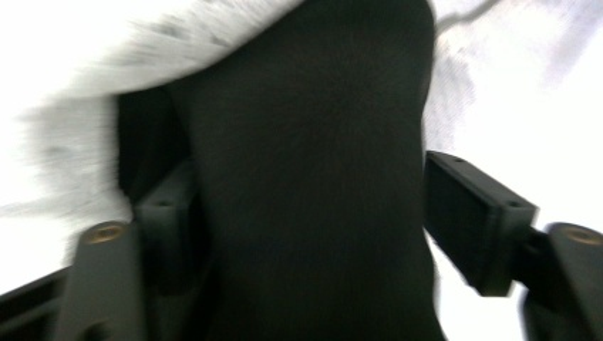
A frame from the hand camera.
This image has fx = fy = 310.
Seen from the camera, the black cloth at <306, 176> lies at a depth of eight centimetres.
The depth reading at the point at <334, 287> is seven centimetres.
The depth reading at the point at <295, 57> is eight centimetres.
